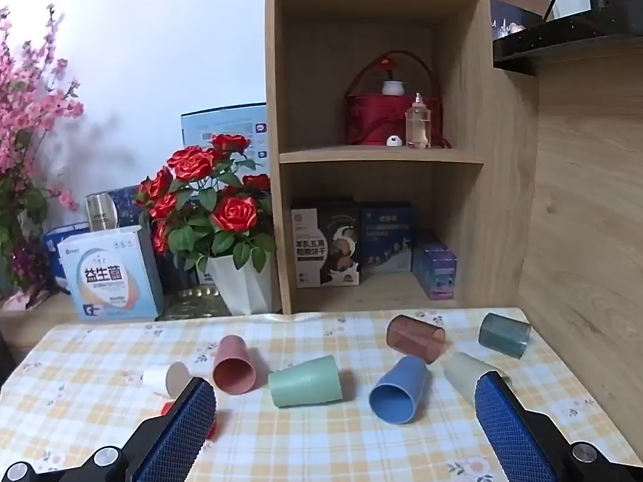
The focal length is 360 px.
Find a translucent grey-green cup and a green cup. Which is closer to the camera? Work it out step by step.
Translucent grey-green cup: pixel (506, 336), depth: about 62.3 cm
Green cup: pixel (313, 383), depth: about 51.4 cm
Comparison: 51.4 < 62.3
Closer to the camera: green cup
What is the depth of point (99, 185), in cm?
94.4
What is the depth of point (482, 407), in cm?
10.6
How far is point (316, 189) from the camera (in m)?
1.002
